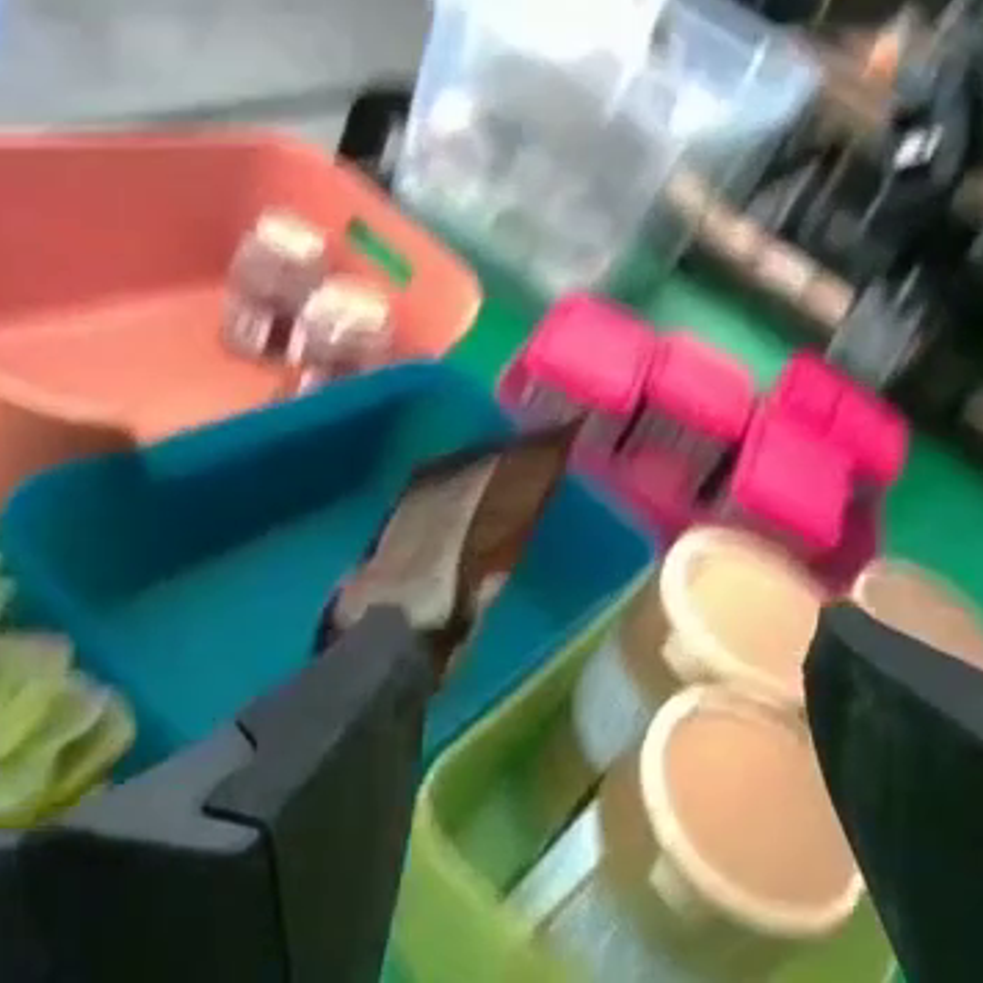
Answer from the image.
**Question:** Taking min over x of the image's centre point and the orange tray at pixel [40, 241], which would be picked, the centre or the object?
**Answer:** the object

**Question:** Would the orange tray at pixel [40, 241] sit on the right once the photo is rotated through 180 degrees?
**Answer:** yes

